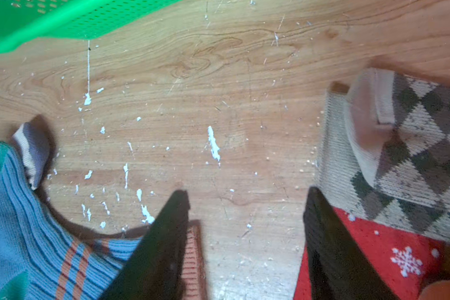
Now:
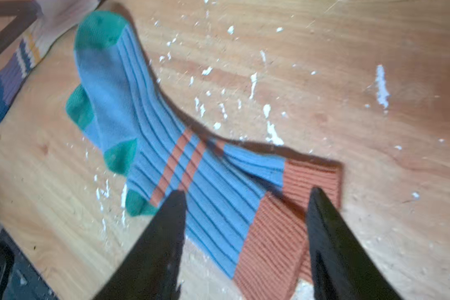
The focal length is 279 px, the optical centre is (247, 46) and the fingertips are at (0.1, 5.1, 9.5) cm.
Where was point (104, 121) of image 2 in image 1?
out of view
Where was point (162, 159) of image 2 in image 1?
[53, 281]
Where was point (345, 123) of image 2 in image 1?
[195, 183]
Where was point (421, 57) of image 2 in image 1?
[233, 112]
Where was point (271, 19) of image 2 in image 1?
[132, 111]
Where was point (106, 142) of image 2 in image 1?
out of view
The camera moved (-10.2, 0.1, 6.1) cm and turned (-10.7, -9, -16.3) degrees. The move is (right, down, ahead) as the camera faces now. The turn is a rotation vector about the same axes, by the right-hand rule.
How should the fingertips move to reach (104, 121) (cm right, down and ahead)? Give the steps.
In image 1: out of view, so can't triangulate
Depth ≈ 28.9 cm
Right of the camera ≈ -14.9 cm
Down from the camera ≈ 7.3 cm
Offset = (right, down, depth) - fingertips = (-14.9, 7.3, 28.9) - (0.1, 5.1, 9.5) = (-15.0, 2.2, 19.4) cm
Is that point where the fingertips would close? no
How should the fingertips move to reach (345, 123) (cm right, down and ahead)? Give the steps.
In image 1: (195, 183)
Lens distortion: small
Without the rotation = (195, 183) rotated by (10.7, 9, 16.3) degrees = (215, 109)
Parallax in x = 215 - 345 = -130 px
Pixels from centre = 215 - 247 = -32 px
Depth = (focal length · move right - pixels from centre · move ahead) / parallax = (279 · (-10.2) - (-32) · 6.1) / (-130) = (-2845.8 - (-195.2)) / (-130) = -2650.6 / (-130) = 20.4 cm
Right of the camera ≈ 7.2 cm
Down from the camera ≈ 5.3 cm
Offset = (right, down, depth) - fingertips = (7.2, 5.3, 20.4) - (0.1, 5.1, 9.5) = (7.1, 0.2, 10.9) cm
Is that point where the fingertips would close? no
